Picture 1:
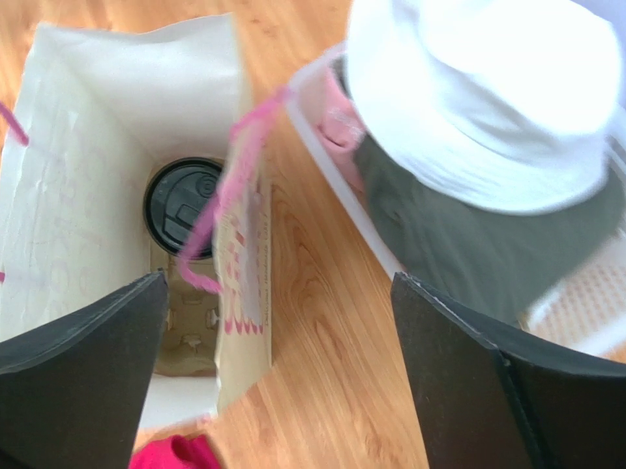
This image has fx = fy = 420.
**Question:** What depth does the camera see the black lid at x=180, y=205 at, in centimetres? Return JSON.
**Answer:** {"value_cm": 35.3}

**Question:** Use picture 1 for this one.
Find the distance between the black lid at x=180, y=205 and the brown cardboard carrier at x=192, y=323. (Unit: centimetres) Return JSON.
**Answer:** {"value_cm": 15.2}

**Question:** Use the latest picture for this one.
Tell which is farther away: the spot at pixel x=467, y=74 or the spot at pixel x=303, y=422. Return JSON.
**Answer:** {"value": "spot at pixel x=303, y=422"}

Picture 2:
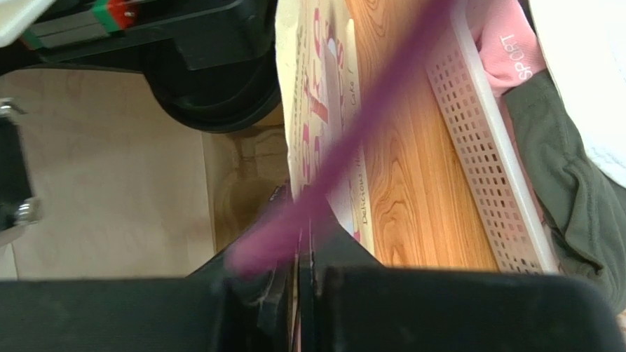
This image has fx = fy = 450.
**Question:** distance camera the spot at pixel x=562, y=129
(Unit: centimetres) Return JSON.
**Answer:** {"value_cm": 34.7}

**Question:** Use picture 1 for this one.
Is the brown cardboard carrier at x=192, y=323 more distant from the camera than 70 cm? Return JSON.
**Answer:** {"value": false}

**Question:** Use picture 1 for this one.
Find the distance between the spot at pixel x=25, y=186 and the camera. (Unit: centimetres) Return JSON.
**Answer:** {"value_cm": 21.9}

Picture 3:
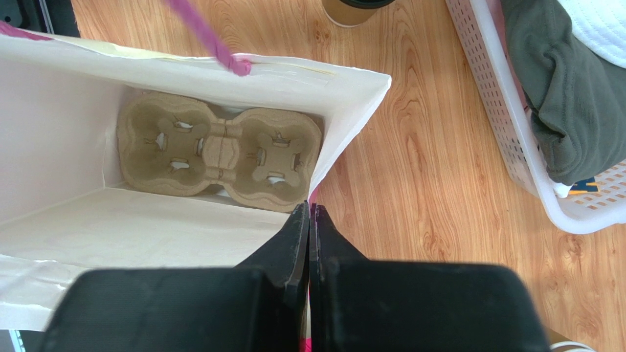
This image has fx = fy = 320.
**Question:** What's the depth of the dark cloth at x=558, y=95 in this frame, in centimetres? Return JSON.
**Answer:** {"value_cm": 25.8}

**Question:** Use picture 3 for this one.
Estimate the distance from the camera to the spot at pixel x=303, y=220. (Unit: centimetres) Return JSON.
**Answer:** {"value_cm": 11.8}

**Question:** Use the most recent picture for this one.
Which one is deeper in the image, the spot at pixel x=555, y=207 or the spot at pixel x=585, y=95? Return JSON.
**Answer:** {"value": "spot at pixel x=555, y=207"}

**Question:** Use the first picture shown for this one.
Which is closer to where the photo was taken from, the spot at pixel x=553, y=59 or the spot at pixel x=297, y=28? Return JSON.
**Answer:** {"value": "spot at pixel x=553, y=59"}

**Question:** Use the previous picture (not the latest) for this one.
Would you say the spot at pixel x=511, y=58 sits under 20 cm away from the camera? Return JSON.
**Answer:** {"value": false}

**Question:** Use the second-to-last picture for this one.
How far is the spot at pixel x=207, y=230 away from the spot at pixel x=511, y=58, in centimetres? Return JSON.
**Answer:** {"value_cm": 28.3}

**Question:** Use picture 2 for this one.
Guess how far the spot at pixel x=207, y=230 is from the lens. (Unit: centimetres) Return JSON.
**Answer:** {"value_cm": 36.9}

